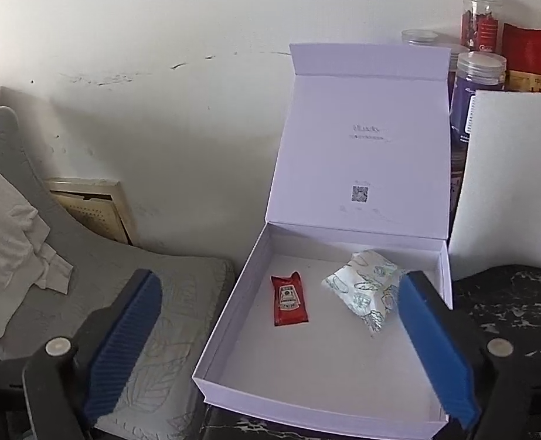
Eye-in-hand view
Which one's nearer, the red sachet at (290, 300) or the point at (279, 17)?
the red sachet at (290, 300)
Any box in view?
yes
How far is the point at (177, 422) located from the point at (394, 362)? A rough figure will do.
around 45 cm
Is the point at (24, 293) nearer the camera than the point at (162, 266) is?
yes
